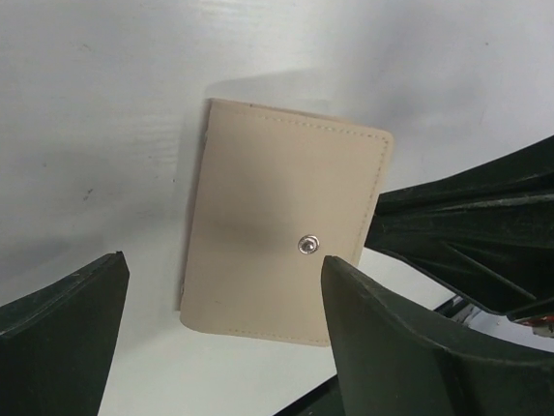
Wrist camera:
the holder near column 285, row 222 distance from viewpoint - 0.182 meters.
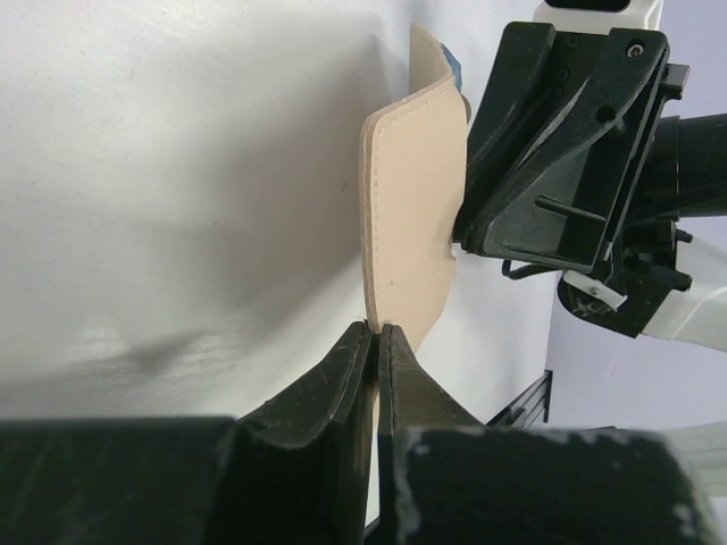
the point at column 349, row 295 distance from viewpoint - 0.249 meters.
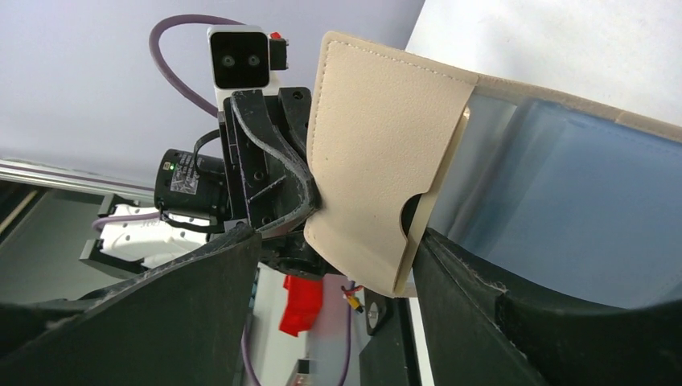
the inner pocket near column 379, row 152 distance from viewpoint - 0.123 meters.
